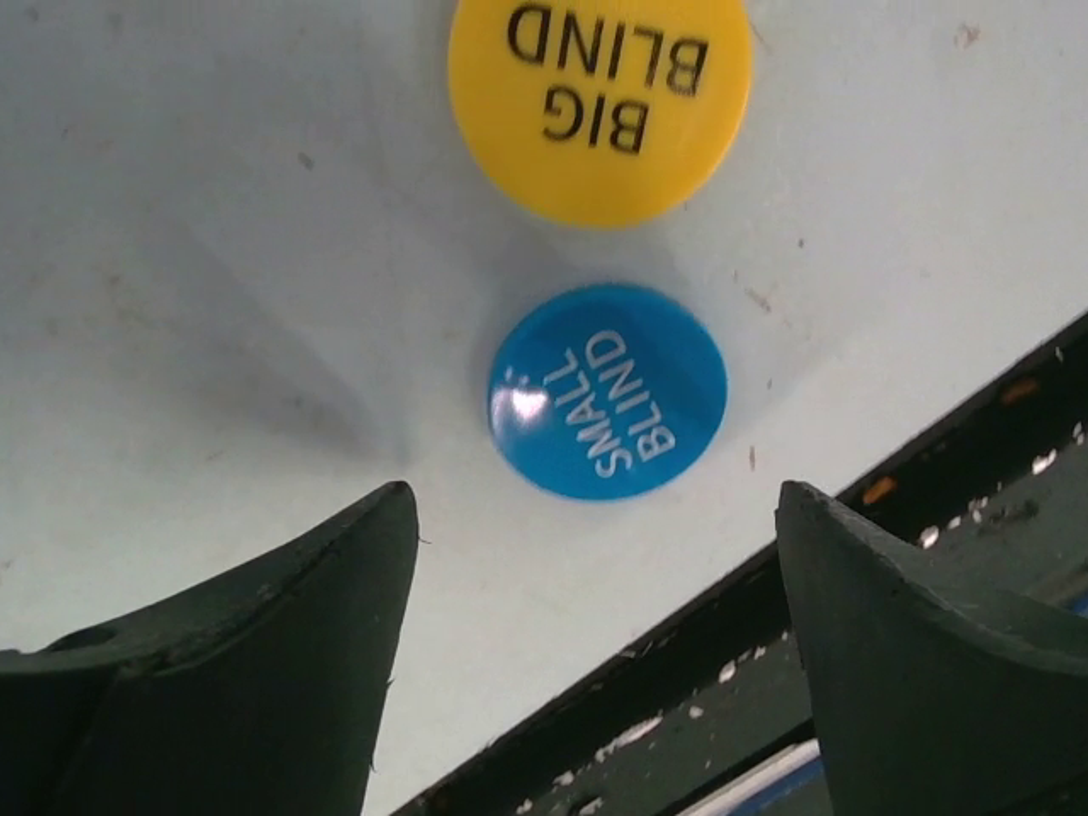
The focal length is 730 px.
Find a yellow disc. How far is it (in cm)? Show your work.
Location: (595, 84)
Edge pixels: (454, 113), (743, 113)
Span in the image = 743 - 454 = 289 px
Actual span ≈ 4.8 cm
Depth = focal length × actual span / span in the image = 730 × 4.8 / 289 = 12.1 cm
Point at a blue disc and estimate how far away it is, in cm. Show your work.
Location: (611, 378)
Edge pixels: (523, 475), (688, 311)
Span in the image = √((688 - 523)² + (475 - 311)²) = 233 px
Actual span ≈ 4.9 cm
Depth = focal length × actual span / span in the image = 730 × 4.9 / 233 = 15.4 cm
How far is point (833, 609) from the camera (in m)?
0.112
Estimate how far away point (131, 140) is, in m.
0.118
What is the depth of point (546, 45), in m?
0.115
